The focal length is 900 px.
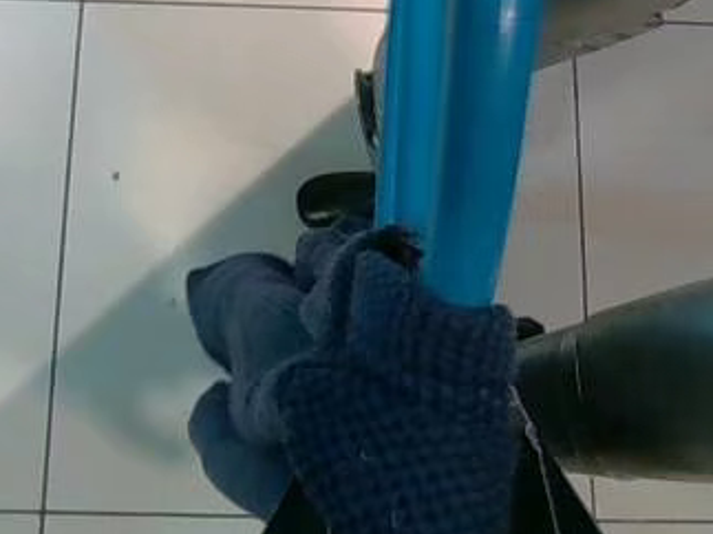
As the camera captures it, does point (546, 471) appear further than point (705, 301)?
No

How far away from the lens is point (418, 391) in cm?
7.1

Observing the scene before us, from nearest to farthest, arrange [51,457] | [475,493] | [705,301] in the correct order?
1. [475,493]
2. [705,301]
3. [51,457]

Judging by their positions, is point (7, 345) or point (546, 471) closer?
point (546, 471)

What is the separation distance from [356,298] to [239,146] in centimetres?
74.7

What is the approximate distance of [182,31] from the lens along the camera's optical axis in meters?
0.823

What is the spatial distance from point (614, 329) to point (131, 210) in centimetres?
51.2

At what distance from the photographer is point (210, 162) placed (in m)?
0.804

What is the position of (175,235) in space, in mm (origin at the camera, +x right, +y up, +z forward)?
(-160, 28, 793)

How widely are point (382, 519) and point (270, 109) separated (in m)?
0.766

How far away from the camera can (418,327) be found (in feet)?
0.231

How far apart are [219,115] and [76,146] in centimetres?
13.1

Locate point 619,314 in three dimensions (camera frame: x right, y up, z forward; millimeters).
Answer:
(116, -21, 400)

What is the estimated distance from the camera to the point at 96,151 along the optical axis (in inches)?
31.55

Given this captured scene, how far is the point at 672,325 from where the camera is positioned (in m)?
0.359

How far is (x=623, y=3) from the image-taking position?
0.367 metres

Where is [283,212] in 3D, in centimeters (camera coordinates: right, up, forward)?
(-6.5, 4.8, 79.8)

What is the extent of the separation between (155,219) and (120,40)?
17.1 centimetres

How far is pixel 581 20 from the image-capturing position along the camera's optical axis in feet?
1.251

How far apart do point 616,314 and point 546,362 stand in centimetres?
4.8

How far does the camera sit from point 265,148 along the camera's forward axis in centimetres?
80.7

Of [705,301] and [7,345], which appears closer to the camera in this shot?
[705,301]

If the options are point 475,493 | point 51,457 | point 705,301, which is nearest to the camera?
point 475,493
